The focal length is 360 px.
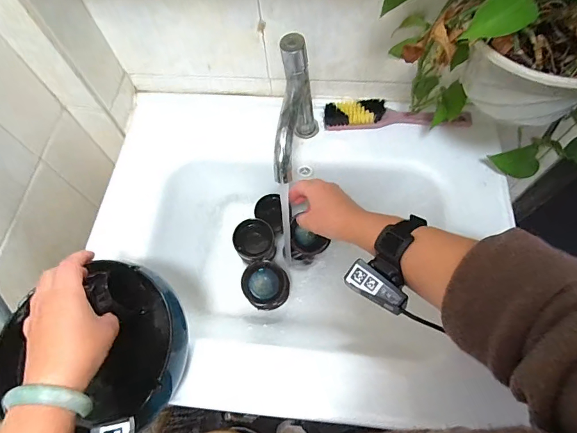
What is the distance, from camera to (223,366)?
475mm

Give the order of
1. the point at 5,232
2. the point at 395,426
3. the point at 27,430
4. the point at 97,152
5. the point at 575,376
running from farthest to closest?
the point at 97,152 → the point at 5,232 → the point at 395,426 → the point at 27,430 → the point at 575,376

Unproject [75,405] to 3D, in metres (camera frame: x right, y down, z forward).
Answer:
(-0.179, 0.159, 0.305)

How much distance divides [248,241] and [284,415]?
23.1 cm

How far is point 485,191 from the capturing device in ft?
1.733

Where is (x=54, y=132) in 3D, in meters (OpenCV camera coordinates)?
(-0.367, -0.132, 0.570)

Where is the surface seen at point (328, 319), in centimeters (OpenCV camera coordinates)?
(6.0, 15.6, 55.0)

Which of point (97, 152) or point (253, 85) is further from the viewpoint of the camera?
point (97, 152)

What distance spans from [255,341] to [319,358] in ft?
0.310

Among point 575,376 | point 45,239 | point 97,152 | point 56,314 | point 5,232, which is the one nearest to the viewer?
point 575,376

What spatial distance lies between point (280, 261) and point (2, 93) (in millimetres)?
458

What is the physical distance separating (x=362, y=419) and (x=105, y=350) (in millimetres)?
287

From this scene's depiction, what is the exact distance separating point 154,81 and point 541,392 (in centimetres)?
63.8

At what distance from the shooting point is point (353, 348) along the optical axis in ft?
1.622

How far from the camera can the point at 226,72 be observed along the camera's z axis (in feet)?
1.899

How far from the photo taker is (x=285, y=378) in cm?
47.0

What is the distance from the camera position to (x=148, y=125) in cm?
62.8

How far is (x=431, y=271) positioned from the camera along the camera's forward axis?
0.378 m

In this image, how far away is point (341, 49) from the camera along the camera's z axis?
1.677ft

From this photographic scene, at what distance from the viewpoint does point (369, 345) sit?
0.488m

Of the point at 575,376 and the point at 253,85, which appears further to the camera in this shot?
the point at 253,85

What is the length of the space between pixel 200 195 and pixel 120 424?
0.381 m

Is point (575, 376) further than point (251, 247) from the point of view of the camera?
No
